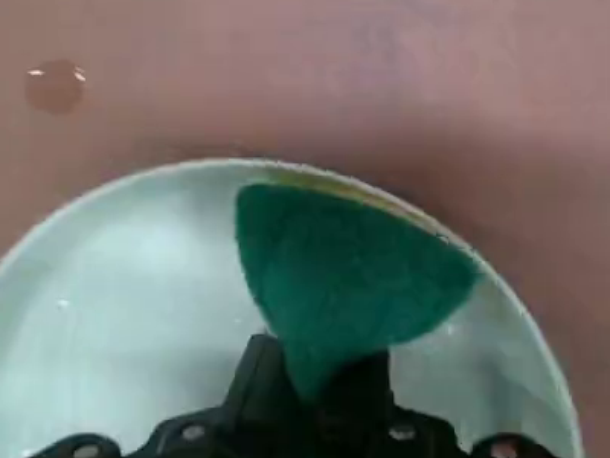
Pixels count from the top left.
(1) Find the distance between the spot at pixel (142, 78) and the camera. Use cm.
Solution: 17.3 centimetres
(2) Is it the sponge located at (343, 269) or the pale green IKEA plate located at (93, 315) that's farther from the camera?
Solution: the pale green IKEA plate
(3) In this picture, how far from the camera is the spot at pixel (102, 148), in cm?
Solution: 18.0 centimetres
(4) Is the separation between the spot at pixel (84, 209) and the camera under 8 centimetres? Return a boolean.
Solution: false
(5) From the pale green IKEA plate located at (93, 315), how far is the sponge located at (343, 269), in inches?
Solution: 3.7 inches
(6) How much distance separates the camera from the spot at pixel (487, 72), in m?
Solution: 0.155 metres
